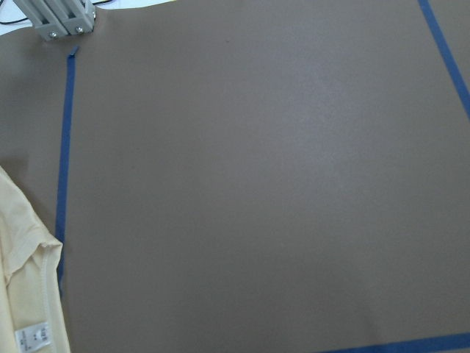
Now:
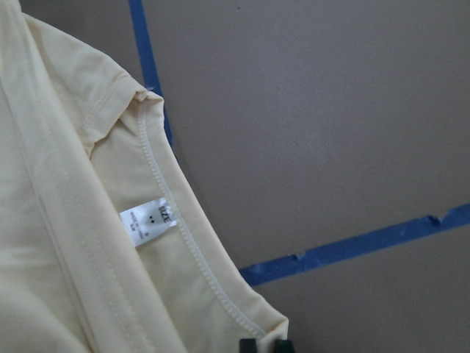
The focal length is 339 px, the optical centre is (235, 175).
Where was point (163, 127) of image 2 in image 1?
[56, 268]
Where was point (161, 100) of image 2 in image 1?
[60, 245]
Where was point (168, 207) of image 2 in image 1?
[47, 329]
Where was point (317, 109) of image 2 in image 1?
[160, 268]
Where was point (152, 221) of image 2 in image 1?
[35, 339]
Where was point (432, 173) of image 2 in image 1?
[216, 335]
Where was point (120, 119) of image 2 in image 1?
[31, 256]
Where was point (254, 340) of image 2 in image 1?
out of view
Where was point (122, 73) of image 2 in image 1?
[35, 225]
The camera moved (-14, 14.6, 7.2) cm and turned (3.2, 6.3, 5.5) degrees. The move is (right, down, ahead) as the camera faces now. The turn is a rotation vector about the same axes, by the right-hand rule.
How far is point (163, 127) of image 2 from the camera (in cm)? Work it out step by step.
Match in image 1: (56, 268)
Lens distortion: small
With the camera's turn undone = (56, 268) rotated by (-3.2, -6.3, -5.5) degrees = (13, 316)
Shift in y = 316 - 127 = 189 px
Pixels from centre = 316 - 175 = 141 px
Depth = (focal length · move down - pixels from centre · move ahead) / shift = (339 · 14.6 - 141 · 7.2) / 189 = (4949.4 - 1015.2) / 189 = 3934.2 / 189 = 20.8 cm
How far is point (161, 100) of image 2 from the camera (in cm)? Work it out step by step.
Match in image 1: (60, 245)
Lens distortion: small
With the camera's turn undone = (60, 245) rotated by (-3.2, -6.3, -5.5) degrees = (16, 290)
Shift in y = 290 - 100 = 190 px
Pixels from centre = 290 - 175 = 115 px
Depth = (focal length · move down - pixels from centre · move ahead) / shift = (339 · 14.6 - 115 · 7.2) / 190 = (4949.4 - 828) / 190 = 4121.4 / 190 = 21.7 cm
